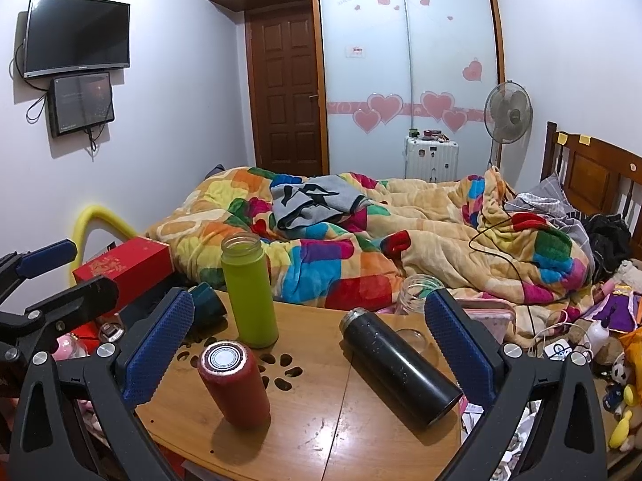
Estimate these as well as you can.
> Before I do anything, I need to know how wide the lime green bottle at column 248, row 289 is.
6.2cm
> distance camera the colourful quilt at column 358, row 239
76.7cm
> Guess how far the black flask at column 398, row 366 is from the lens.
28.9cm
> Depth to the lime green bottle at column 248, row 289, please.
35.4cm
